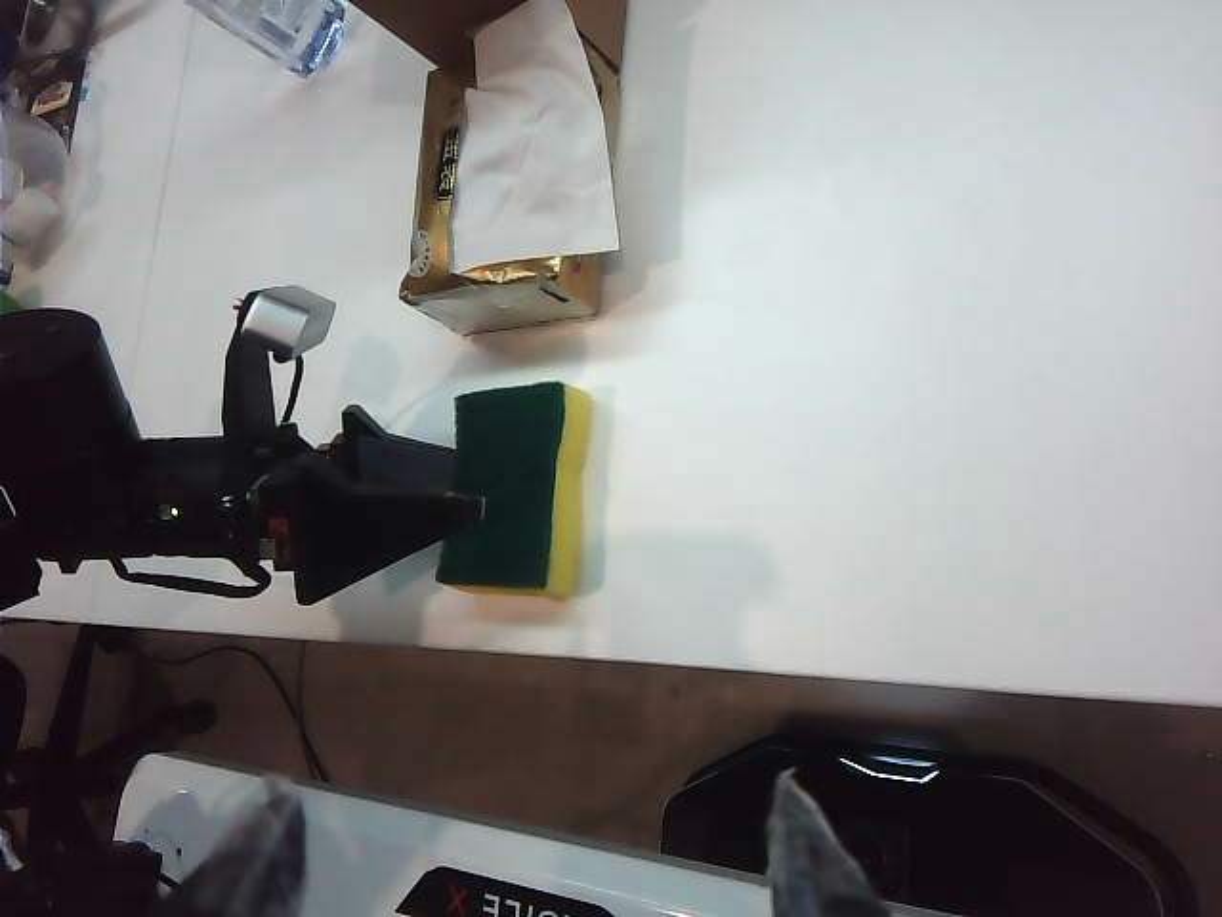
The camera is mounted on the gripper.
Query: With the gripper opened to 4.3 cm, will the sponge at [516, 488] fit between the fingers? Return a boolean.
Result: False
